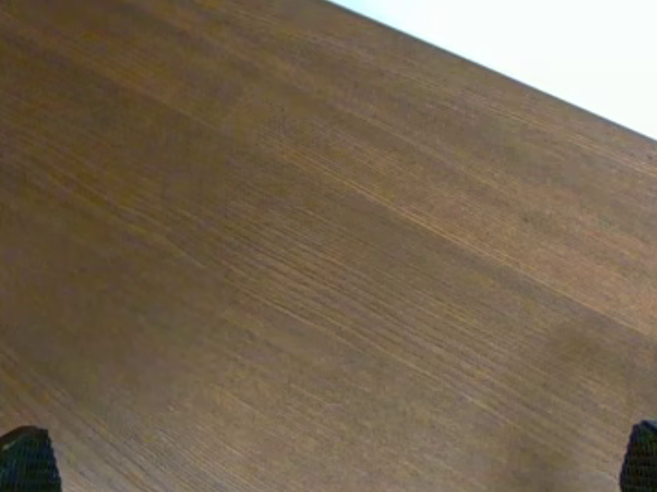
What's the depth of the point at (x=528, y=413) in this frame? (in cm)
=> 42.0 cm.
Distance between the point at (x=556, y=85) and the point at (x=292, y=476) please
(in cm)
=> 36.4 cm.
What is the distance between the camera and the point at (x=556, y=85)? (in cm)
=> 47.9 cm.
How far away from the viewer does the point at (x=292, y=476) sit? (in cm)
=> 41.8 cm.
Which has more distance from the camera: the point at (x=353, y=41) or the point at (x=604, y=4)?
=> The point at (x=353, y=41).
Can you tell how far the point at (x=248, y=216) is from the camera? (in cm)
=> 47.1 cm.
